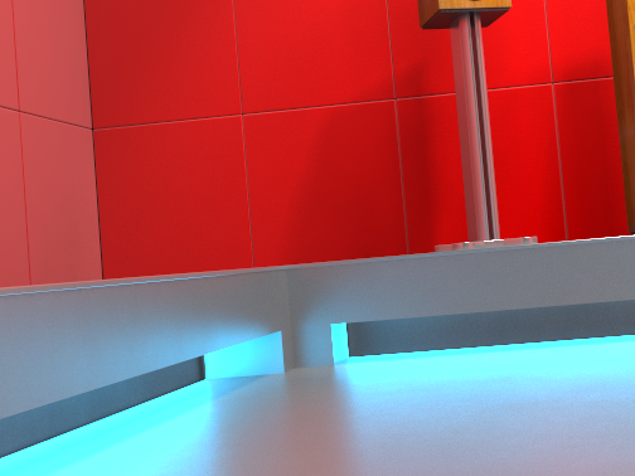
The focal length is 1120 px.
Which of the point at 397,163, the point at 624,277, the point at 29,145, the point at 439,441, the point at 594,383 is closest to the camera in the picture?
the point at 439,441

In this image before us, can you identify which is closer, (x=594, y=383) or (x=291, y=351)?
(x=594, y=383)

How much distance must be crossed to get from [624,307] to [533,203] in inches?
27.5

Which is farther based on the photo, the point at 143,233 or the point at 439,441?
the point at 143,233

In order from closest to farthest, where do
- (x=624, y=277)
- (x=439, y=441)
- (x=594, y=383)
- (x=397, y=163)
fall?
1. (x=439, y=441)
2. (x=594, y=383)
3. (x=624, y=277)
4. (x=397, y=163)

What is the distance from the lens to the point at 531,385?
1974 millimetres

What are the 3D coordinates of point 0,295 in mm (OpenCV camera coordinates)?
(-374, 67, 1387)

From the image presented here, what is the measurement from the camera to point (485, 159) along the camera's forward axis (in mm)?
2972

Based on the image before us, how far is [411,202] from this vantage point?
3513 millimetres

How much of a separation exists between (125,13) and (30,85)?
522 millimetres

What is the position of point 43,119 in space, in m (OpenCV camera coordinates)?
(-0.80, -0.35, 3.39)

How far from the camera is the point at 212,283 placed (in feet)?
7.20

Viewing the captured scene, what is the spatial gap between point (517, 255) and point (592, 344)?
0.28 metres

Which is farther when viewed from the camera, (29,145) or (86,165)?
(86,165)

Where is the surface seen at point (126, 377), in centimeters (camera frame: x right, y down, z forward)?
(-29, 21, 175)

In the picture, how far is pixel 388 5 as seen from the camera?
3533 millimetres

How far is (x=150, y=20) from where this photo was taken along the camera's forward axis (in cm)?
370

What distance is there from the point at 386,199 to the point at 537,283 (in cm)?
96

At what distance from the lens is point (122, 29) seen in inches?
146

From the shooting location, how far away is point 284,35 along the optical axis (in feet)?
11.8

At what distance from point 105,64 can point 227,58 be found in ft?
1.34

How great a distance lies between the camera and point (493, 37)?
346cm

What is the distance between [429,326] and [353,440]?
1.35 m
